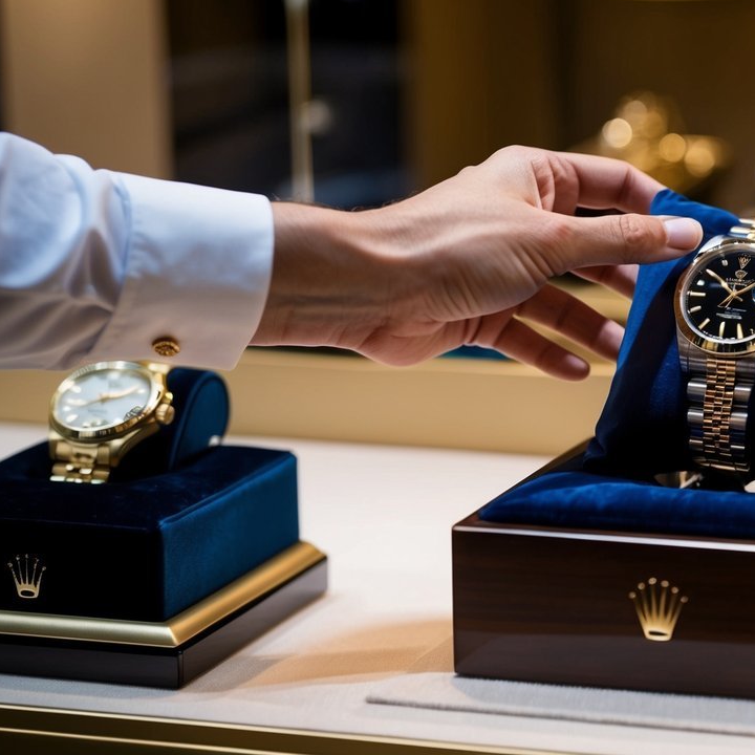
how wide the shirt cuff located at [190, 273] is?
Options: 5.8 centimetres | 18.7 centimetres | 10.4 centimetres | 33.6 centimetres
5.8 centimetres
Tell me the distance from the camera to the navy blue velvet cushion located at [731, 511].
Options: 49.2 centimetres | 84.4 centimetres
84.4 centimetres
